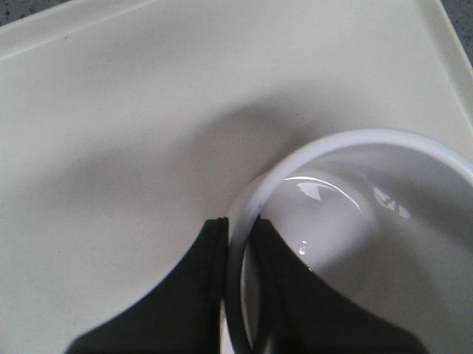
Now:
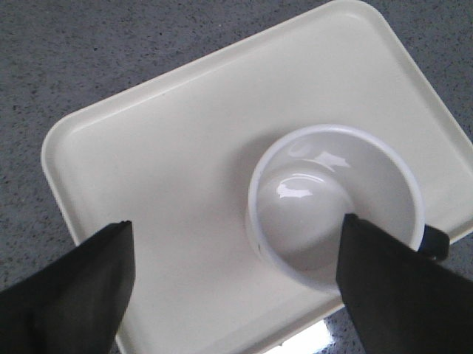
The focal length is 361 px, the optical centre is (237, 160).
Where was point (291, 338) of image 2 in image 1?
out of view
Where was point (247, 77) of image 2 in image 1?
[214, 17]
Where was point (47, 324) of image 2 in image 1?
on the gripper
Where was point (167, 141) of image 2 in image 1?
[81, 118]
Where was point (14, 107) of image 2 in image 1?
out of view
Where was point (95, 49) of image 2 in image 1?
out of view
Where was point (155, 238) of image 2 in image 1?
[62, 274]
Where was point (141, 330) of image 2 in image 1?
out of view
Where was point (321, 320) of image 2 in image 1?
out of view
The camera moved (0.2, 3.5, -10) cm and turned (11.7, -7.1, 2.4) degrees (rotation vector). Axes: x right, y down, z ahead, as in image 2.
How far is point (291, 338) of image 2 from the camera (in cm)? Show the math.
In image 1: out of view, so can't triangulate
Estimated depth ≈ 25.5 cm
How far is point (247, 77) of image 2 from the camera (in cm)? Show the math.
In image 1: (214, 17)
Lens distortion: small
With the camera's turn undone = (214, 17) rotated by (-11.7, 7.1, -2.4) degrees = (255, 97)
Shift in y = 97 - 77 = 20 px
Pixels from centre = 97 - 160 = -63 px
Depth = (focal length * move down - pixels from centre * move ahead) / shift = (361 * 3.5 - (-63) * (-10)) / 20 = (1263.5 - 630) / 20 = 633.5 / 20 = 31.7 cm
